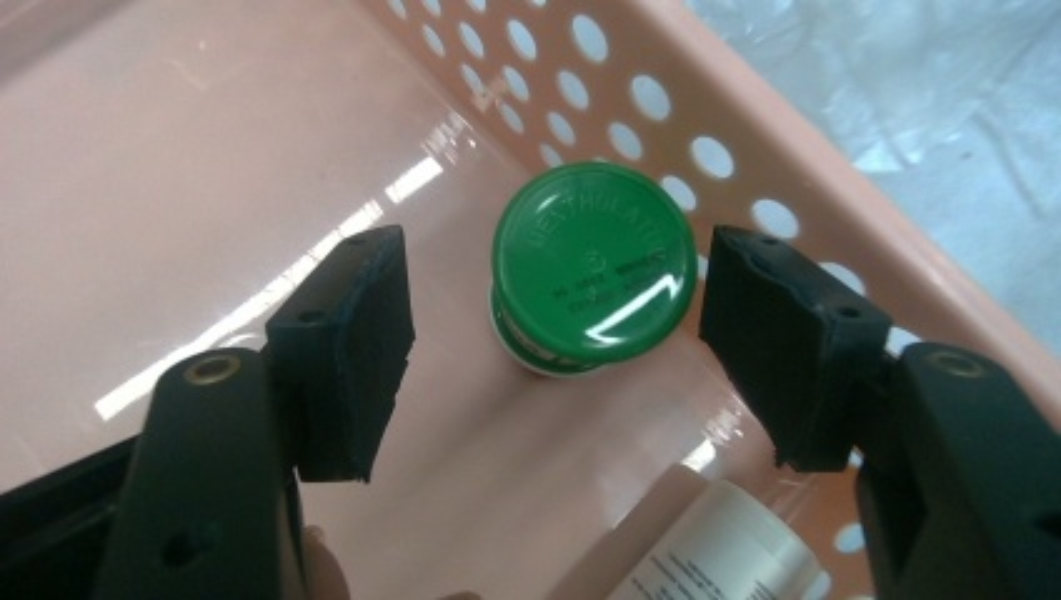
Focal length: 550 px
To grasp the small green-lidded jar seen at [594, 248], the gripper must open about 1.5 inches.
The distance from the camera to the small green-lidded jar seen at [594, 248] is 4.1 inches.
